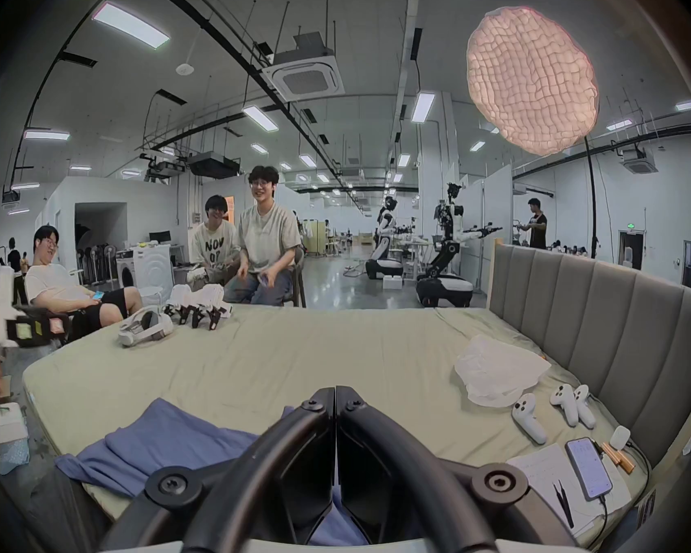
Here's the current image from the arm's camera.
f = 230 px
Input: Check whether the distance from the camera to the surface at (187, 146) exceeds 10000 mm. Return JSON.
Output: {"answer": false}
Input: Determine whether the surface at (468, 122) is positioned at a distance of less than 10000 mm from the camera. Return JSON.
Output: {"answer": true}
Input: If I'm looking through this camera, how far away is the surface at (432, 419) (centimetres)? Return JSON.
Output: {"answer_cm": 41.4}
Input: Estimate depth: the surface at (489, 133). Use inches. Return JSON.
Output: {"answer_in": 214.9}
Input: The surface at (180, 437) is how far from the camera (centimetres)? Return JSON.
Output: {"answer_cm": 30.5}
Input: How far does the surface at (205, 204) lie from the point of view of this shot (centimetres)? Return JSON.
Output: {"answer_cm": 175.7}
